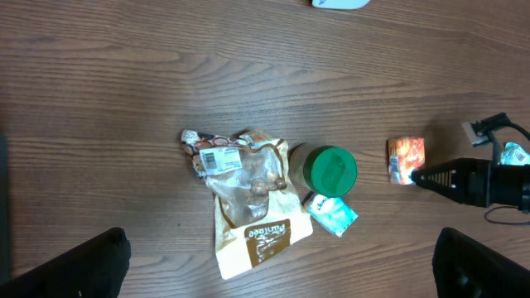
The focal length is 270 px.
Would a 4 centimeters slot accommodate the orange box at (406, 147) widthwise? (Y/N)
N.
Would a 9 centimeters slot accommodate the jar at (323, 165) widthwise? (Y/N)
Y.
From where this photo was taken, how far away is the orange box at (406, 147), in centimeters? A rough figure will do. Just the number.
43
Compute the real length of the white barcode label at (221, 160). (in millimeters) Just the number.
48
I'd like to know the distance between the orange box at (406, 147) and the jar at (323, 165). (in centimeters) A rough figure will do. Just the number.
18
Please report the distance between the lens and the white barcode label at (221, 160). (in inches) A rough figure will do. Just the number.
14
